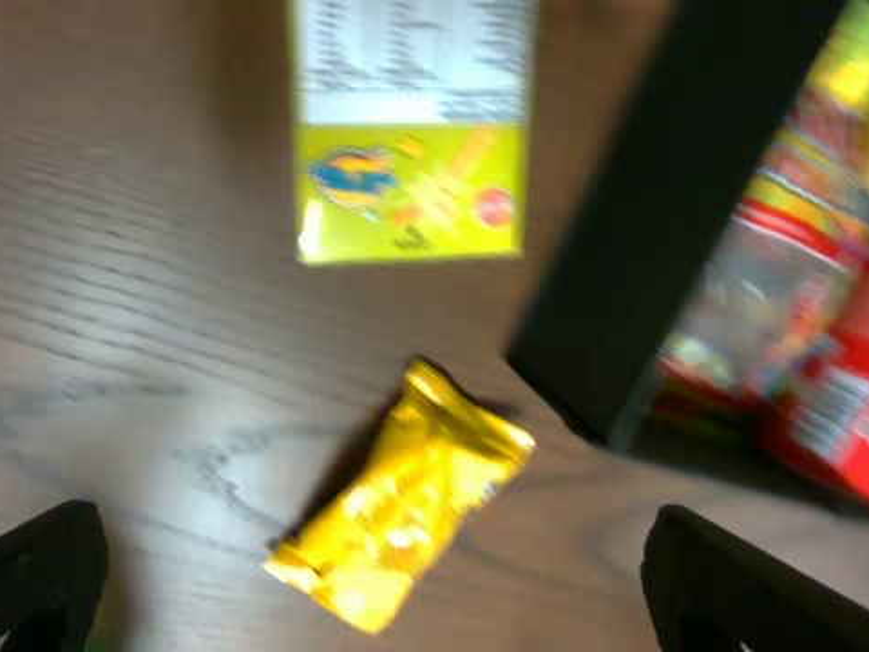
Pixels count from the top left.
Estimate the left/right move needed to align the gripper with the yellow snack packet at (451, 450). (in centimeters) No need to be exact.
=> Looks like 3 cm to the right.
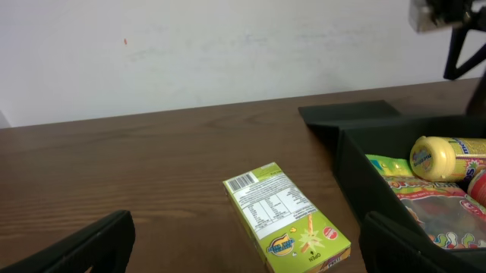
Estimate the left/right move needed to align the gripper with the bottle at (448, 158). (in centimeters) No need to be exact.
=> Looks like 24 cm to the right.
